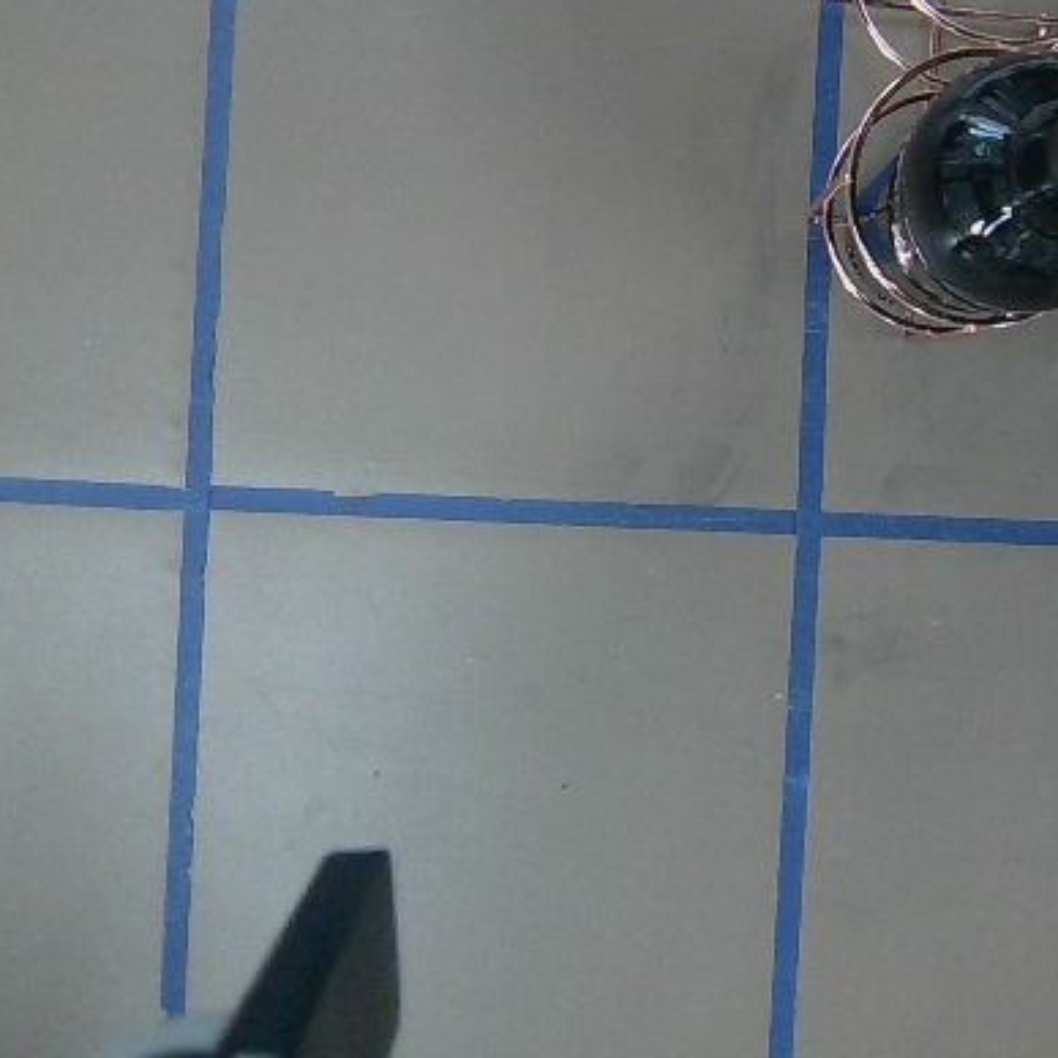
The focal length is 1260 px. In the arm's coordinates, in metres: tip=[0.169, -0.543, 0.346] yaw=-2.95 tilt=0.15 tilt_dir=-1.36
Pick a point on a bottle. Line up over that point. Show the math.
Bottle: pixel (1037, 173)
Spot straight below the gripper: (714, 595)
Error right in the picture ≈ 0.077 m
Error up in the picture ≈ 0.122 m
Picture right, in the arm's axes = (cos(yaw), sin(yaw)) = (cos(-2.95), sin(-2.95)) = (-0.982, -0.190)
Picture up, in the arm's axes = (-sin(yaw), cos(yaw)) = (0.190, -0.982)
Move = error right × picture right + error up × picture up = 0.077 × (-0.982, -0.190) + 0.122 × (0.190, -0.982) = (-0.052, -0.134) m
New position = tip + move = (0.169, -0.543) + (-0.052, -0.134) = (0.117, -0.677) m
Distance to move = √((-0.052)² + (-0.134)²) = 0.144 m
Lined up before the move (within 0.02 m)? 0.144 ≥ 0.02, so no
